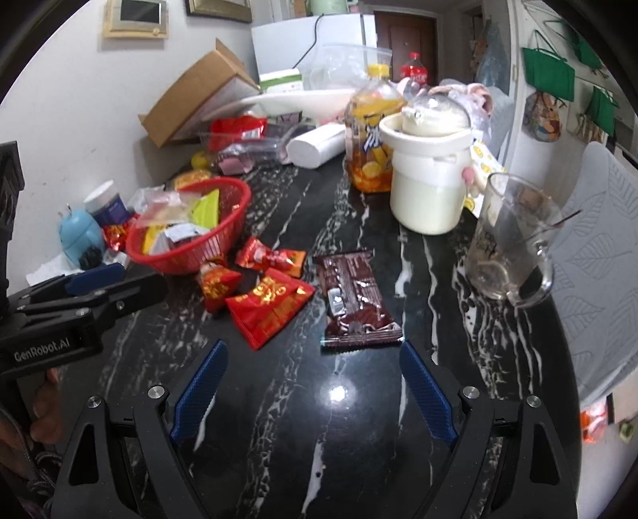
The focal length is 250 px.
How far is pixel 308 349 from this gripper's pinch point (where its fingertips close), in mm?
76

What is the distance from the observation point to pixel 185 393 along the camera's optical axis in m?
0.071

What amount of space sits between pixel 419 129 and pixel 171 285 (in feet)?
1.072

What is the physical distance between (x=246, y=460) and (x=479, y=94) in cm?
70.8

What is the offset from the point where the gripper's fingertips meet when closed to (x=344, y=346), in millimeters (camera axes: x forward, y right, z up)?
(69, 24, -26)

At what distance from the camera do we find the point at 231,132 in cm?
46.7

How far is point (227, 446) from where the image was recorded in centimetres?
14.5

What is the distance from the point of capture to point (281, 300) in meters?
0.216

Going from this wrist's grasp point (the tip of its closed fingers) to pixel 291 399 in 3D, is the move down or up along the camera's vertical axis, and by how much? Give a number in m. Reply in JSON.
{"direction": "down", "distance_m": 0.061}

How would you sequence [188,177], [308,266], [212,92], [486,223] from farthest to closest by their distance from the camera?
[188,177] > [212,92] > [308,266] > [486,223]

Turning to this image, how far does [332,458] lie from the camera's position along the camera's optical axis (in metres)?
0.137

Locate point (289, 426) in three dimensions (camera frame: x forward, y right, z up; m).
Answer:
(0.156, -0.018, -0.114)

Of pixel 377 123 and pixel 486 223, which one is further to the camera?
pixel 377 123

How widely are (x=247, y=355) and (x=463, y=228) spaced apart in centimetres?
30.8

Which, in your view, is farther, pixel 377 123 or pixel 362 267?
pixel 377 123

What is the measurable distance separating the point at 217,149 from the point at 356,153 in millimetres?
327

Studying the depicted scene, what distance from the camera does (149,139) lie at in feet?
1.494

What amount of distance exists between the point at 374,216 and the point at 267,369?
234 millimetres

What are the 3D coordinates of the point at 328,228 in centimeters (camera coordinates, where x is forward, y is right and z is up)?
(30.8, 1.9, 5.6)

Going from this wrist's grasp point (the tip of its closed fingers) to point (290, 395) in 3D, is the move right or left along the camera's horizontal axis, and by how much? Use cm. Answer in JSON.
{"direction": "left", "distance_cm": 1.9}

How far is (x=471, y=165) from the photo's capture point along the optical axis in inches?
8.14

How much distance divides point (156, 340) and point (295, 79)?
2.396 feet

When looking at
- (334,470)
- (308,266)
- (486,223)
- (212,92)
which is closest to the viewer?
(334,470)

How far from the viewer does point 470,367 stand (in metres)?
0.167

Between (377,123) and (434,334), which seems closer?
(434,334)

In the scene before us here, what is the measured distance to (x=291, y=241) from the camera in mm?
299

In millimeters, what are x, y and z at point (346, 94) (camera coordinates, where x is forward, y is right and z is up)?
(428, 70, 386)
